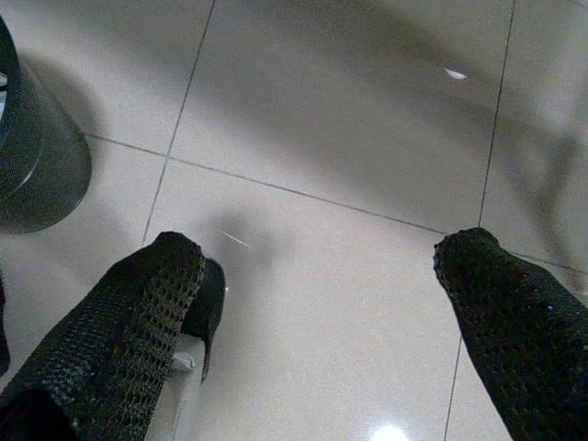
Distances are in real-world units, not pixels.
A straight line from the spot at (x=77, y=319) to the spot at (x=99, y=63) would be 24.3 inches long.
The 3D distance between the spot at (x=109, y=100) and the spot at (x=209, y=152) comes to 6.6 inches.
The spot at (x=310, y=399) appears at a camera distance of 23.8 inches.
